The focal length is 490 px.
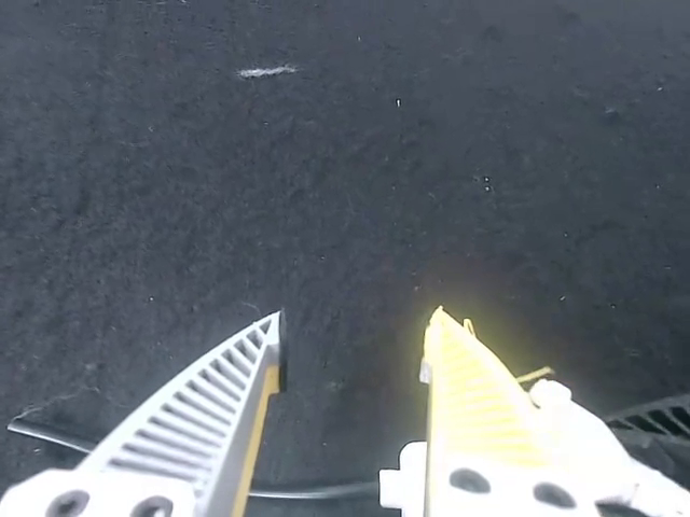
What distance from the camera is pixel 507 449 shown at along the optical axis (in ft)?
0.256

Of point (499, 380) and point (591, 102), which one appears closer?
point (499, 380)

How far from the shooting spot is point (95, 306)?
8.36 inches

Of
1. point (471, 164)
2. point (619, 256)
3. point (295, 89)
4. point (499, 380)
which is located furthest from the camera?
point (295, 89)

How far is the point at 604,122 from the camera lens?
264 mm

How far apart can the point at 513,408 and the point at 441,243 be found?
0.469ft

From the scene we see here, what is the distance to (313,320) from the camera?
8.16 inches

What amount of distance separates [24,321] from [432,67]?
0.247m

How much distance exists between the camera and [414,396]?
0.624 ft

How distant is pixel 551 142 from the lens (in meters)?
0.256

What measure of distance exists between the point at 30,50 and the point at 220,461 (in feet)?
1.050

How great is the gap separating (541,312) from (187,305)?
151mm

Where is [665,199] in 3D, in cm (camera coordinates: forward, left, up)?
(23.7, -16.0, 2.4)

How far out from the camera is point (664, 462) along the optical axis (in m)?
0.107

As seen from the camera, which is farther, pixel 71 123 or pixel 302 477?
pixel 71 123

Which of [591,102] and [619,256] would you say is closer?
[619,256]

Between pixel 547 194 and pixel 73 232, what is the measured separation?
22.7 cm

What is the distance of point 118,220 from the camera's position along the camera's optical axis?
0.236m

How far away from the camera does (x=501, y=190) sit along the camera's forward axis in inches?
9.49

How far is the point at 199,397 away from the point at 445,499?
55 millimetres

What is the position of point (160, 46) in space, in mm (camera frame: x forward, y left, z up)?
(303, 106, 125)

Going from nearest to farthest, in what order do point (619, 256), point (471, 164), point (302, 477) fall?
1. point (302, 477)
2. point (619, 256)
3. point (471, 164)

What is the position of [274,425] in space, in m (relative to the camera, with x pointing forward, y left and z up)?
(0.185, 0.022, -0.067)
